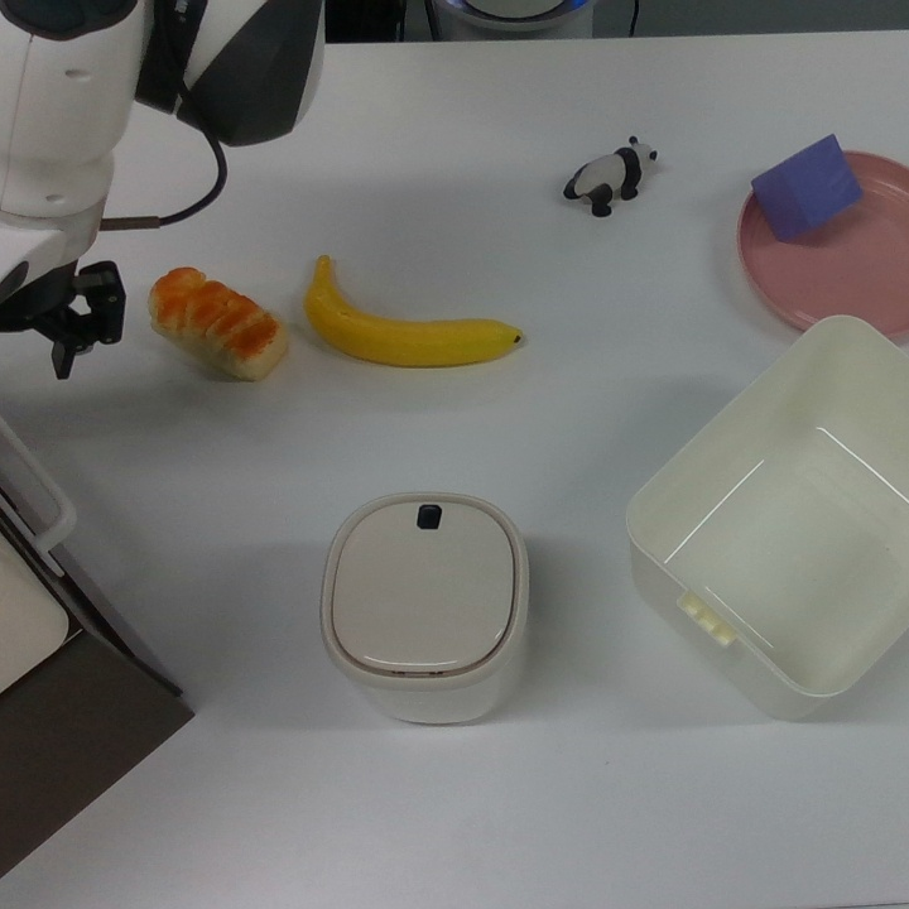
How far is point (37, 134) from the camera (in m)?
0.541
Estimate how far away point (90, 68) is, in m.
0.522
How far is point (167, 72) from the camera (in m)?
0.608
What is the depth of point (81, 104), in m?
0.535
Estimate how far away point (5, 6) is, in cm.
49.8
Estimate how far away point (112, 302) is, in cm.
72.8
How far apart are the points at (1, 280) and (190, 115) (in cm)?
13.8
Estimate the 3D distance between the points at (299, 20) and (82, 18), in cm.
13.7
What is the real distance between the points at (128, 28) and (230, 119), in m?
0.106
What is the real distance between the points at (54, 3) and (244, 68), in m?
0.117
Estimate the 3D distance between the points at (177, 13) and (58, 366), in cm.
29.8
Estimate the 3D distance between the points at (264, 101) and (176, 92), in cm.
4.8
